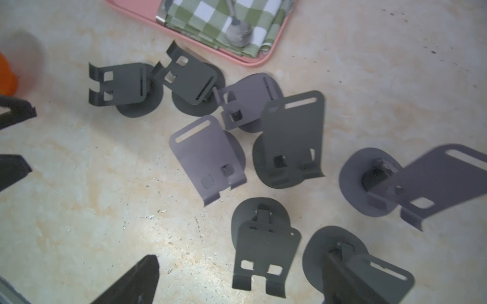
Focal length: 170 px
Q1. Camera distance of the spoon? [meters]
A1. Around 0.247 m.

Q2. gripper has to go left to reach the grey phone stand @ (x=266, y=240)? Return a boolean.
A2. False

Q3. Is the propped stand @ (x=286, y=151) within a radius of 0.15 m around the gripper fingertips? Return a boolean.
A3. True

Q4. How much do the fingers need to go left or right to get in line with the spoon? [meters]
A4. Left by 0.004 m.

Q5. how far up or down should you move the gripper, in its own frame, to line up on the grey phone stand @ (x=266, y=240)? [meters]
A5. Down by 0.044 m.

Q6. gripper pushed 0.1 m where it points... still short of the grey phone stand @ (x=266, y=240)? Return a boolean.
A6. False

